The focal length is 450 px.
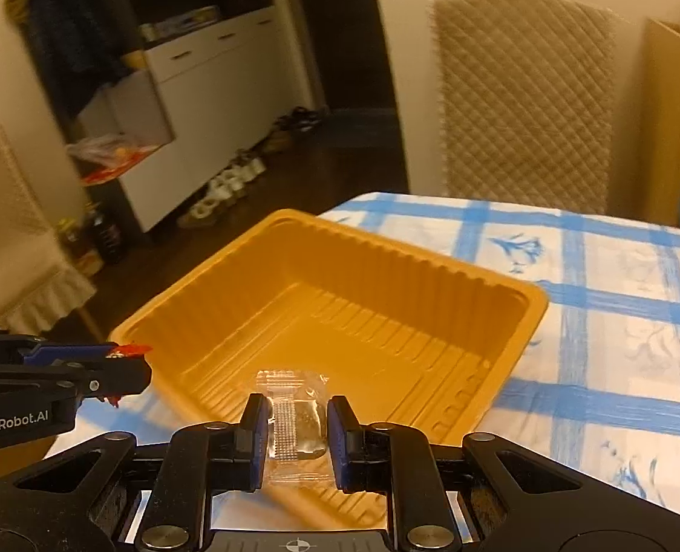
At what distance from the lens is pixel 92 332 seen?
1.55 meters

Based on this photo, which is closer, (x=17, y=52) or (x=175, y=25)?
(x=17, y=52)

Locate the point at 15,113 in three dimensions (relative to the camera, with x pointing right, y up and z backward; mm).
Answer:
(-1448, 768, -1571)

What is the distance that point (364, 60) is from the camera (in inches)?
111.27

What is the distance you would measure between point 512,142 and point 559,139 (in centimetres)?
11.8

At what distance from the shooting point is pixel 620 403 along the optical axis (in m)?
0.28

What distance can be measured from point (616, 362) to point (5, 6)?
7.885 ft

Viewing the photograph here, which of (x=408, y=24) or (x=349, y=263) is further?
(x=408, y=24)

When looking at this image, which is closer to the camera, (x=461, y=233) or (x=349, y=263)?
(x=349, y=263)

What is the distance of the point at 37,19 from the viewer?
1443 millimetres

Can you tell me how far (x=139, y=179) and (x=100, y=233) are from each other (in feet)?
1.09

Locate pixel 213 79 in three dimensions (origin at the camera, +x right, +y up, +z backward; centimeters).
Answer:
(-66.6, 108.4, -224.1)

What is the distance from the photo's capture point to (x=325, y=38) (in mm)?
2840

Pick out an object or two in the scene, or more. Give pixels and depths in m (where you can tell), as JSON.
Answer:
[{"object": "clear packet", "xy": [294, 427]}, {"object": "table", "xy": [631, 340], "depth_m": 0.317}]

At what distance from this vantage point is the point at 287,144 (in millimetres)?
2731

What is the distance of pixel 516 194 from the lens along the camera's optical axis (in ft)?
3.50

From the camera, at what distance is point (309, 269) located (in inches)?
17.16

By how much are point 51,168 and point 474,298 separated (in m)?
2.15
